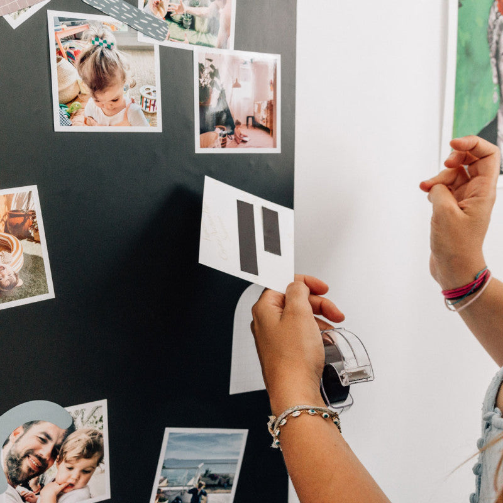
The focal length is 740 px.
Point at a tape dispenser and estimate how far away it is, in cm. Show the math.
Location: (342, 367)
Endpoints: (339, 412), (345, 329)
Size in pixels = √((345 − 339)² + (412 − 329)²) = 83 px
Physical size ≈ 7.4 cm
Distance from the camera = focal length × physical size ÷ size in pixels = 740 × 7.4 ÷ 83 = 66.0 cm
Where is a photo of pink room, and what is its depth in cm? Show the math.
Location: (237, 102)
Endpoints: (232, 51), (242, 151)
Size in pixels = √((242 − 232)² + (151 − 51)²) = 100 px
Physical size ≈ 9.3 cm
Distance from the camera = focal length × physical size ÷ size in pixels = 740 × 9.3 ÷ 100 = 68.8 cm
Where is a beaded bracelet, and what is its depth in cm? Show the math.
Location: (296, 413)
Endpoints: (267, 427), (334, 410)
Size in pixels = √((334 − 267)² + (427 − 410)²) = 69 px
Physical size ≈ 5.5 cm
Distance from the camera = focal length × physical size ÷ size in pixels = 740 × 5.5 ÷ 69 = 59.0 cm
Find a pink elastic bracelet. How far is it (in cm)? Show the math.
Location: (468, 287)
Endpoints: (446, 298), (490, 273)
Size in pixels = √((490 − 446)² + (298 − 273)²) = 51 px
Physical size ≈ 4.9 cm
Distance from the camera = focal length × physical size ÷ size in pixels = 740 × 4.9 ÷ 51 = 71.1 cm
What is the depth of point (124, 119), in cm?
63.9
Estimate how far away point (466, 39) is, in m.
0.777
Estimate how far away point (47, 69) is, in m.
0.606
